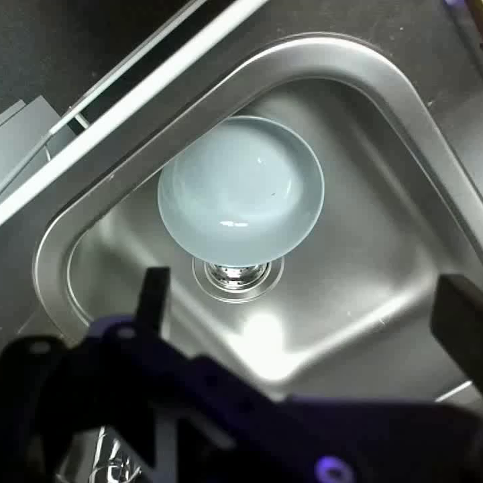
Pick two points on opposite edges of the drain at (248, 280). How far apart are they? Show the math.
Real span ≈ 10.7 cm
Edge pixels: (197, 281), (277, 280)
Apparent span = √((277 − 197)² + (281 − 280)²) = 80 px
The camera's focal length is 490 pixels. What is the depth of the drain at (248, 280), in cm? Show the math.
Depth = focal length × real span / apparent span = 490 × 10.7 / 80 = 65.5 cm
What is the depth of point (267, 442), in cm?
7.4
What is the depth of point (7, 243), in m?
0.442
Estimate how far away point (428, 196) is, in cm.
57.1
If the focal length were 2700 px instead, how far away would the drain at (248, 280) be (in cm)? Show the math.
Depth = focal length × real span / apparent span = 2700 × 10.7 / 80 = 361.1 cm
